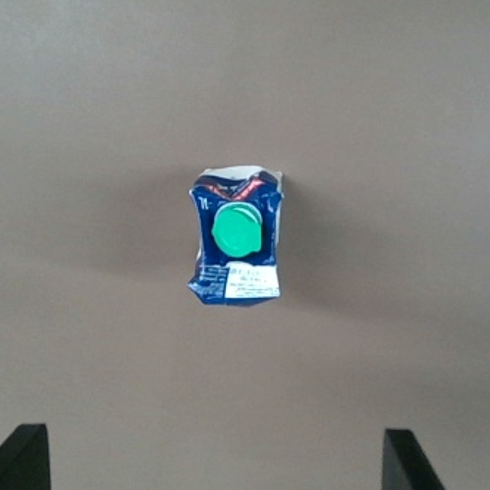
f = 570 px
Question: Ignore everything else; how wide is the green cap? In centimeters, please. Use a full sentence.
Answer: To fit around the green cap, the fingers should spread 3.1 cm.

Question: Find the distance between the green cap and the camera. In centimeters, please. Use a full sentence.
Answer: Measured from the camera, the green cap is 35.5 cm away.

